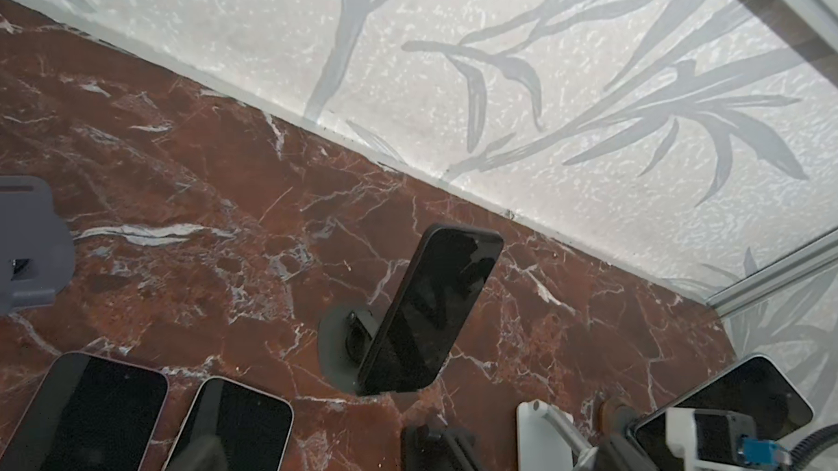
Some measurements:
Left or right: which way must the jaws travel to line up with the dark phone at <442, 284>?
Right, I think.

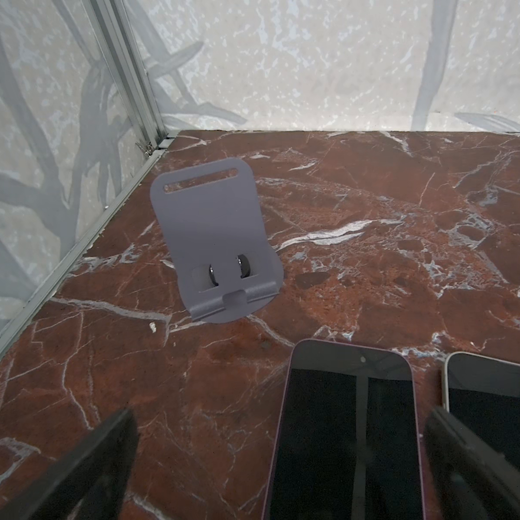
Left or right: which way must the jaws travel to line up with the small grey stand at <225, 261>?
Left, I think.

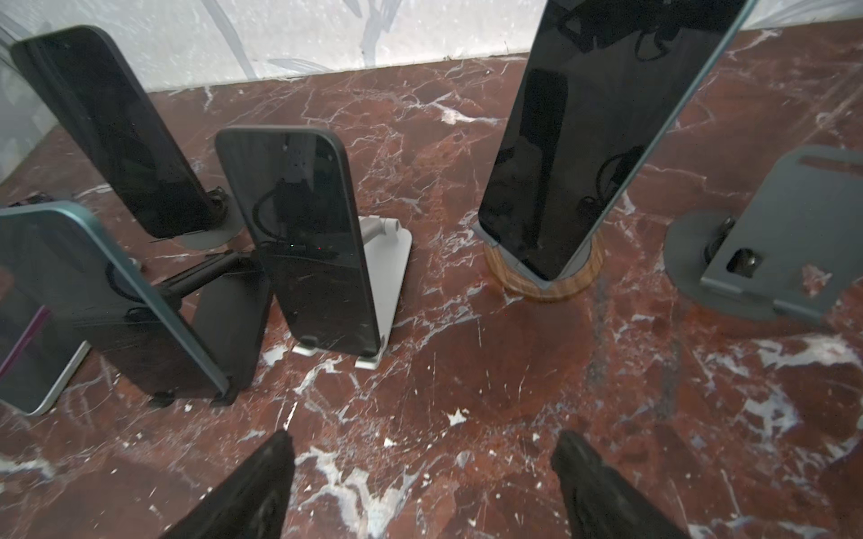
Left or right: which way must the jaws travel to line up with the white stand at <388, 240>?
Left, I think.

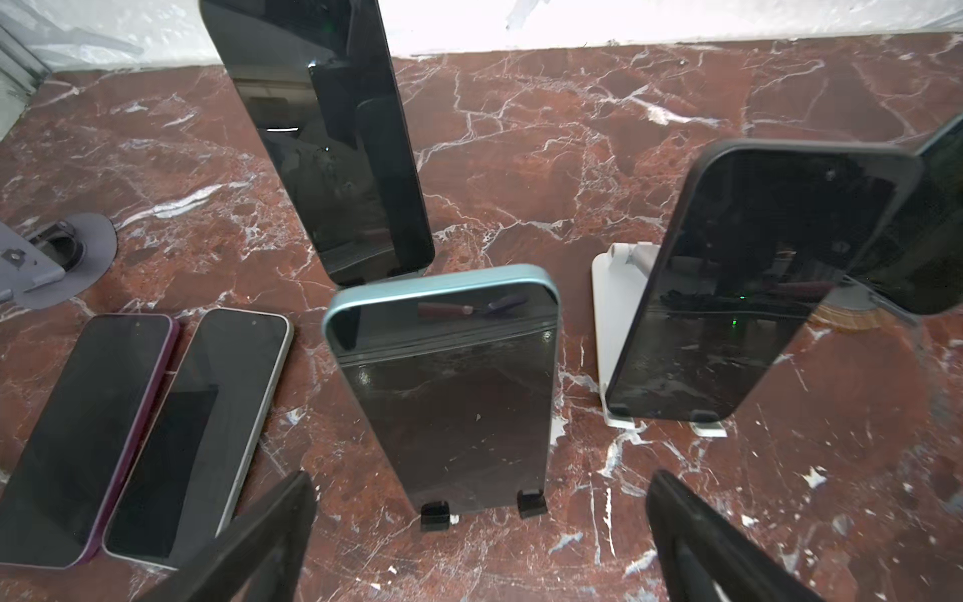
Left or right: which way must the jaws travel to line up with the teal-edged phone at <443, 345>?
Left, I think.

